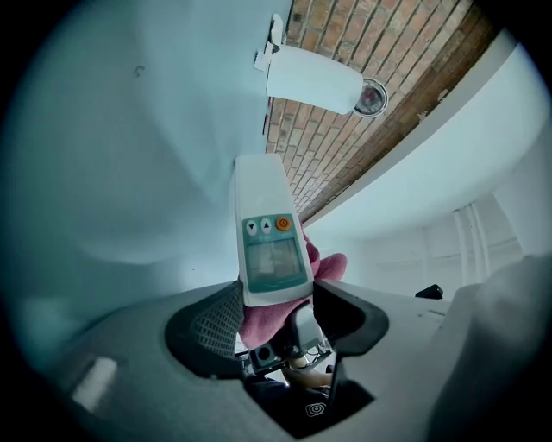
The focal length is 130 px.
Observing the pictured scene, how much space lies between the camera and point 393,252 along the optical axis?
1708mm

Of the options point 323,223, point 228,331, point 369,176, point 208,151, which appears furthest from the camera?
point 323,223

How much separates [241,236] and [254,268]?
0.027 m

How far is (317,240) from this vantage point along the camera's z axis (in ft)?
6.662

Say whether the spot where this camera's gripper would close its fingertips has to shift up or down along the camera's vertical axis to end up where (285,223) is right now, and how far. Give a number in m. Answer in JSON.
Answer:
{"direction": "up", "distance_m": 0.048}

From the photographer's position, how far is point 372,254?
219.8 cm

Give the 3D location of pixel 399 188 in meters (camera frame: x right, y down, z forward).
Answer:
(0.806, -0.187, 0.686)

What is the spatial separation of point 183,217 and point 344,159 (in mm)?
875

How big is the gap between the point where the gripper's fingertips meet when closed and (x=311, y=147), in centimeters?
74.0

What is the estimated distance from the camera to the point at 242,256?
0.310 feet

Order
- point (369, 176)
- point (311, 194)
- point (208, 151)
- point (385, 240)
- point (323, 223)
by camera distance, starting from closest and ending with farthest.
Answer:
point (208, 151) → point (369, 176) → point (311, 194) → point (323, 223) → point (385, 240)

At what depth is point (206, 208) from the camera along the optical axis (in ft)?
0.360

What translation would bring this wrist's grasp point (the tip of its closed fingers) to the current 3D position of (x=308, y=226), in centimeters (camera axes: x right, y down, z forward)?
(36.7, 8.2, 158.5)

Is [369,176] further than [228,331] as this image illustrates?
Yes

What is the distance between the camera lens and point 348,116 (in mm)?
470

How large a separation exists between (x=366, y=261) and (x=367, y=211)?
1750 mm

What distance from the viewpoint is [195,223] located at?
0.304 feet

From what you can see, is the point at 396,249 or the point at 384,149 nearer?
the point at 384,149

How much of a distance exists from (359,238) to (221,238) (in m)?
2.579

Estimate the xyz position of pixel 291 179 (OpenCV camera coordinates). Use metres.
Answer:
(0.086, -0.290, 0.987)

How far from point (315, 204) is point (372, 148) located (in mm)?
806

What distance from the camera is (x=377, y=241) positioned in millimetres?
2132

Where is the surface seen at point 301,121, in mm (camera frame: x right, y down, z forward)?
(101, -451, 533)

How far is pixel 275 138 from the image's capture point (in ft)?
2.115

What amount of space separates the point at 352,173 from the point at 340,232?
123.7 centimetres

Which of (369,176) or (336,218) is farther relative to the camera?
(336,218)

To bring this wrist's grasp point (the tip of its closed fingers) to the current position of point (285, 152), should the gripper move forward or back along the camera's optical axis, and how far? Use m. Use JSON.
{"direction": "forward", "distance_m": 0.626}
